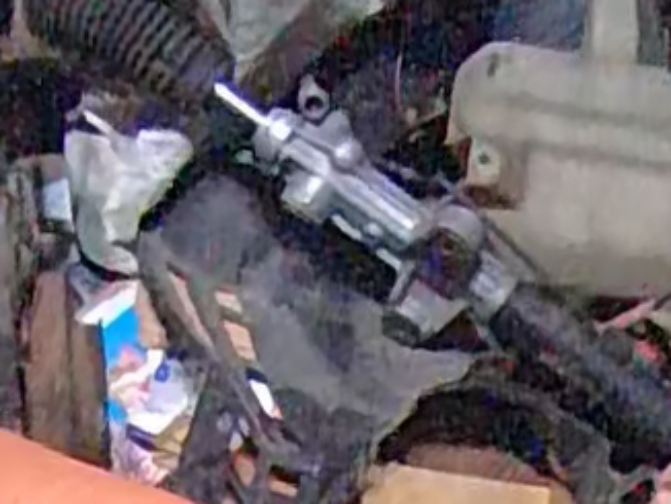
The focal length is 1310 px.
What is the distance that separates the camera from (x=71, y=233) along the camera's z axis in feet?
3.593

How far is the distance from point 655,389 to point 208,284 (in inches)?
14.39

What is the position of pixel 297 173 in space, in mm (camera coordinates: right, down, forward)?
(-29, -60, 1009)

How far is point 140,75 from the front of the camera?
3.413 feet

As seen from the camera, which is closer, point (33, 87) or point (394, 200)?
point (394, 200)

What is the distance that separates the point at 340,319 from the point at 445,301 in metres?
0.094

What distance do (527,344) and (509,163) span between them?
0.513 ft

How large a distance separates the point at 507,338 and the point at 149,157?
325 millimetres

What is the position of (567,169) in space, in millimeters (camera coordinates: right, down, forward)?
(188, -67, 1065)

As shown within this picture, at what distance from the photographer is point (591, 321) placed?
3.320 ft

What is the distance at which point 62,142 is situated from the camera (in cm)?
111.1

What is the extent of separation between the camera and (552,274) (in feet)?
3.316

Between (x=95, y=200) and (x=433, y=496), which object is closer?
(x=433, y=496)

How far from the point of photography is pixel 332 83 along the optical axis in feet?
3.323

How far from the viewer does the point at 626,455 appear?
3.274 ft

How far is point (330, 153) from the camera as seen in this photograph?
3.228 feet

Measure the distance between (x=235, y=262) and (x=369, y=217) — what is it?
5.33 inches

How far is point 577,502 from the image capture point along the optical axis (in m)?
1.002

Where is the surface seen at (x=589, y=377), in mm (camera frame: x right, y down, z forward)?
(194, 95, 1013)

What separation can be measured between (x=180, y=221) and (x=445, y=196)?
22.1 cm
